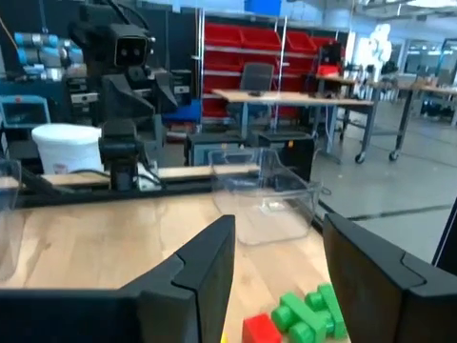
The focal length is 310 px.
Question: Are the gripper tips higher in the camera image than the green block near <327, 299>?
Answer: yes

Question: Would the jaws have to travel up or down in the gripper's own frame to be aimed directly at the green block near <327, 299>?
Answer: down

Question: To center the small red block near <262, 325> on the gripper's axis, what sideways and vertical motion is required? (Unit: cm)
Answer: right by 0.7 cm / down by 23.6 cm

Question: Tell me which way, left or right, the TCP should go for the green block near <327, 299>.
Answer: right

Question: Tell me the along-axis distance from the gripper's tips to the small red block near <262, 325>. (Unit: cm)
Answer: 17.6 cm

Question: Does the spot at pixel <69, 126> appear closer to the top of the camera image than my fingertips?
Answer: yes

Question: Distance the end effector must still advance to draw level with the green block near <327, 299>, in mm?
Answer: 223 mm

